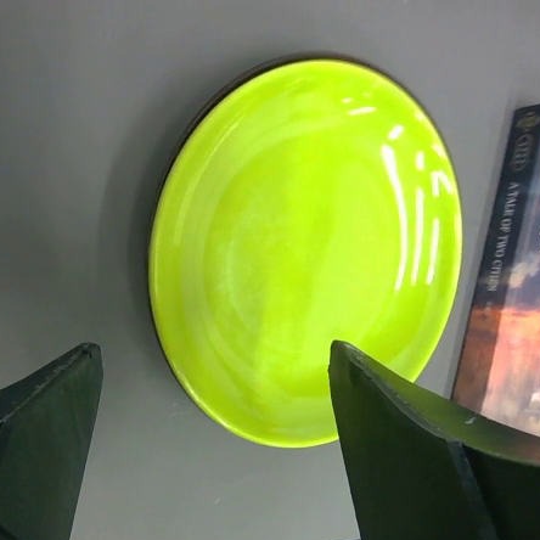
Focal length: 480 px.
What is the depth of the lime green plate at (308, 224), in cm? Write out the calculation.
Actual size: about 14.8 cm
Edge pixels: (267, 444), (343, 61)
Size in pixels = sqrt((343 - 267)^2 + (444 - 61)^2) = 390 px
Distance = focal length * actual size / size in pixels = 480 * 14.8 / 390 = 18.2 cm
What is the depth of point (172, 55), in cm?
17.2
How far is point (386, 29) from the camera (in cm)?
21.2
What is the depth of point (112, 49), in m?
0.162
